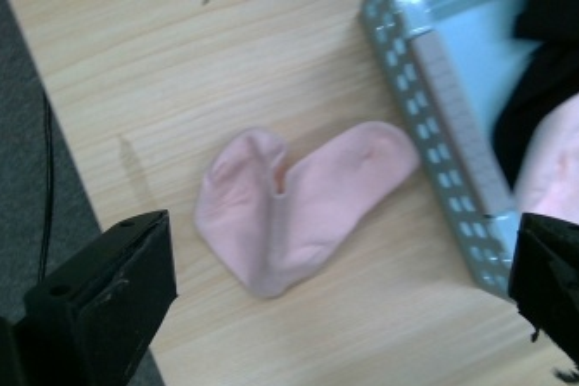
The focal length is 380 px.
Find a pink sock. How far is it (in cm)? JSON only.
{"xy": [273, 231], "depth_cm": 22.7}
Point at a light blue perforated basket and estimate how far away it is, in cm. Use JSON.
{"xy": [451, 73], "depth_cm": 15.0}
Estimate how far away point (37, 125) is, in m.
0.813
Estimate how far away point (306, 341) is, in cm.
22.6
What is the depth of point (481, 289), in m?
0.234
